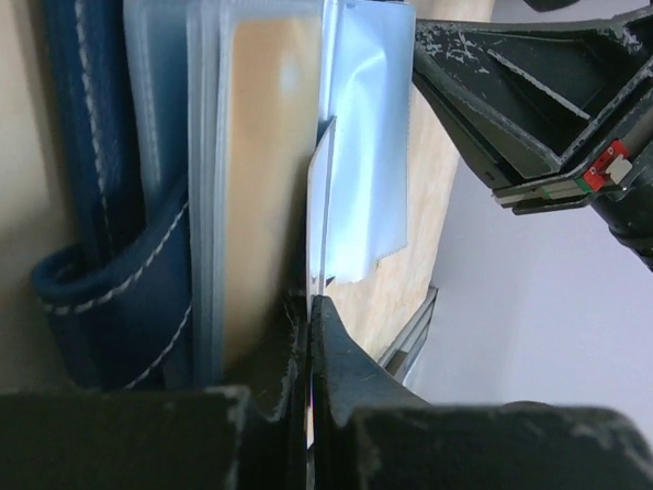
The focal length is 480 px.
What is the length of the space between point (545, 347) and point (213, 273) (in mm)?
583

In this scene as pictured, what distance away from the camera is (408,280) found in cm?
39.1

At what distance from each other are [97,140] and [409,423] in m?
0.058

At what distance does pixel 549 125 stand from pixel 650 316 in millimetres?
458

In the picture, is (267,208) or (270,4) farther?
(267,208)

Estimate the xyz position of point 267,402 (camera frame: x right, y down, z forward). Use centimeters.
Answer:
(-0.9, 2.3, 7.0)

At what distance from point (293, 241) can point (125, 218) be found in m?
0.051

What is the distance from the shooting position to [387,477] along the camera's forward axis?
31 millimetres

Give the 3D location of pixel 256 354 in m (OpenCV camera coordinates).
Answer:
(-0.015, 0.023, 0.099)

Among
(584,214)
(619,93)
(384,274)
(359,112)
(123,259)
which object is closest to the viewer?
(123,259)

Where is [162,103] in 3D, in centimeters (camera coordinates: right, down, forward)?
(-2.5, -2.2, 7.1)

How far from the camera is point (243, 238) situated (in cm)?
9.3

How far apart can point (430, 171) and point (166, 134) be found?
1.057 ft

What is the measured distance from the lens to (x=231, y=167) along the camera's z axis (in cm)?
8.2

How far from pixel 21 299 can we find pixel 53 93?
0.030 metres

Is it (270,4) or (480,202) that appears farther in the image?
(480,202)

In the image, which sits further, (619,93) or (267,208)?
(619,93)

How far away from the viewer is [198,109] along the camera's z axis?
0.073m

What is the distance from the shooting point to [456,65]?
0.604ft

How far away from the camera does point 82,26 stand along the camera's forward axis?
0.061m

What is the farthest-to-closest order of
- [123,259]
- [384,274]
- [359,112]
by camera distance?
[384,274]
[359,112]
[123,259]

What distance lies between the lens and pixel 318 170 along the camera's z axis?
0.125 metres

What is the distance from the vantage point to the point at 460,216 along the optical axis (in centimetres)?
59.9
